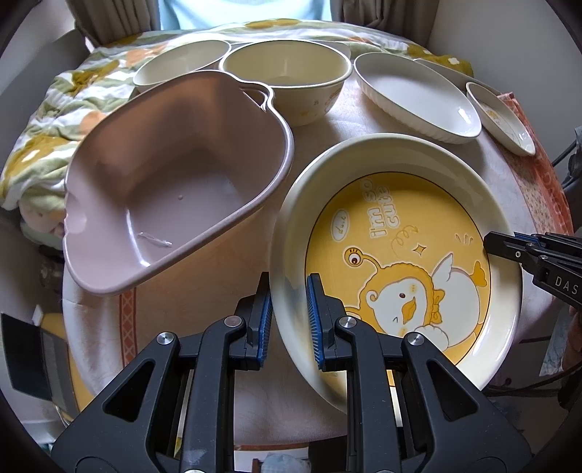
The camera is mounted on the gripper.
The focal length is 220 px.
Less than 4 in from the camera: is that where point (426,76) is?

no

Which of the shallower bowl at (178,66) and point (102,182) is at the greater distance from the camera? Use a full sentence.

From the camera's viewpoint, the farther of the shallower bowl at (178,66) and point (102,182) is the shallower bowl at (178,66).

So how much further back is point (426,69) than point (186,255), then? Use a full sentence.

From the camera, point (426,69) is more distant than point (186,255) by 6.0 in.

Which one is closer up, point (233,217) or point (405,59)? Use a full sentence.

Between point (233,217) and point (405,59), the one more in the foreground is point (233,217).

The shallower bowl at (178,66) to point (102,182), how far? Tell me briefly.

Straight-line distance, the shallower bowl at (178,66) to point (102,182): 6.9 in.

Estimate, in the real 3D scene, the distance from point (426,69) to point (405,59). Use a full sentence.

The 3D distance between point (426,69) and point (405,59) comes to 1.4 in.

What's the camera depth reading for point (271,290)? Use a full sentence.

The distance between the lens and point (271,290) is 4.1 in.

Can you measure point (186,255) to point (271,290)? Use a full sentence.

Measured point to point, point (186,255) and point (271,290) are 1.7 in apart.

